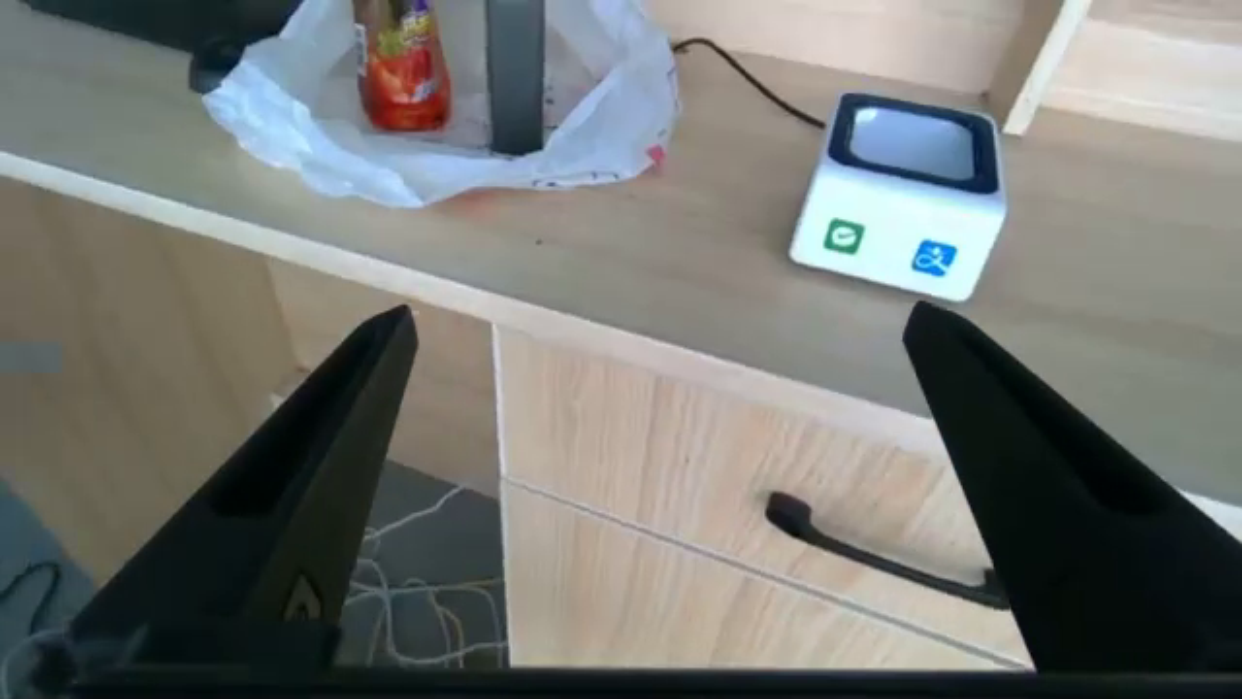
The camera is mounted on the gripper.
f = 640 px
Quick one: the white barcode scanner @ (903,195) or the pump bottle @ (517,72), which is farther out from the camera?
pump bottle
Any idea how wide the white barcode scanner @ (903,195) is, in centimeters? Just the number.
9.1
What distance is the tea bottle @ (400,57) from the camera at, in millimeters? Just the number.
407
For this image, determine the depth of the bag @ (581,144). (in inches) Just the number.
14.1
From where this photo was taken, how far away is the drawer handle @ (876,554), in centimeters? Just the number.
33.8
